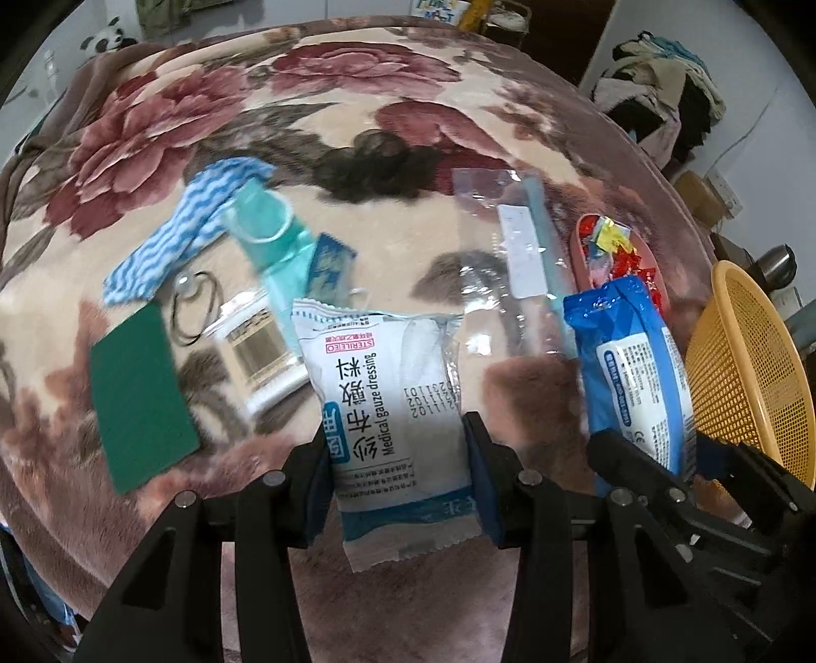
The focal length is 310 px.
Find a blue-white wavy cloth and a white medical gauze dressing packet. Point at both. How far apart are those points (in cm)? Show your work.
Blue-white wavy cloth: at (194, 226), depth ~ 20.6 cm
White medical gauze dressing packet: at (383, 378), depth ~ 9.9 cm
Difference across the image ~ 20.2 cm
Depth difference = 20.6 - 9.9 = 10.7 cm
Total distance = sqrt(difference across the image**2 + depth difference**2) = sqrt(20.2**2 + 10.7**2) = 22.9 cm
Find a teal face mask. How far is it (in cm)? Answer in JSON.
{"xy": [276, 243], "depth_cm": 20.6}
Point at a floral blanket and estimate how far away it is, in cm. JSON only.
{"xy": [281, 95], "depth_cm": 38.9}
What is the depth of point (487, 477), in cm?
8.0
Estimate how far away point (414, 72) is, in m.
0.449
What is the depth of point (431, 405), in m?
0.101
